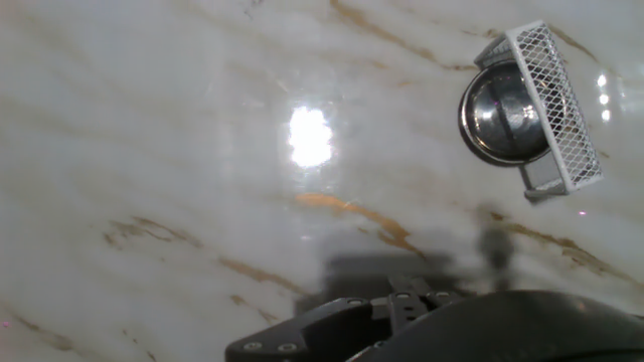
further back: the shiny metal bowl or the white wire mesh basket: the shiny metal bowl
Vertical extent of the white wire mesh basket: 6.6cm
